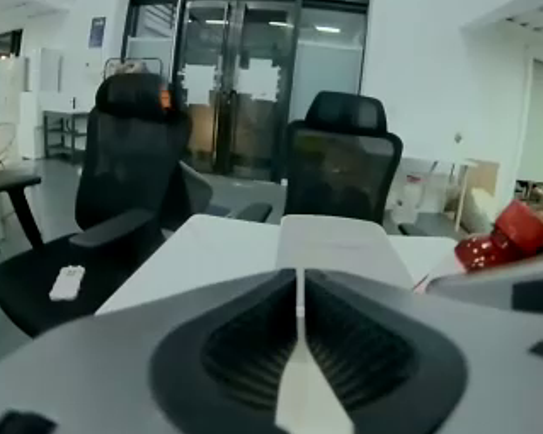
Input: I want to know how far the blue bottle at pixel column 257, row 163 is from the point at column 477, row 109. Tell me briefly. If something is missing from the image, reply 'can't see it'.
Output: can't see it
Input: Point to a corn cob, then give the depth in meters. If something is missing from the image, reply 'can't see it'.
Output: can't see it
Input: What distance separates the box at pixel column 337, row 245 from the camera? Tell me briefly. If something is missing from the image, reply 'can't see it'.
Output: In camera coordinates, the box at pixel column 337, row 245 has a depth of 0.42 m.
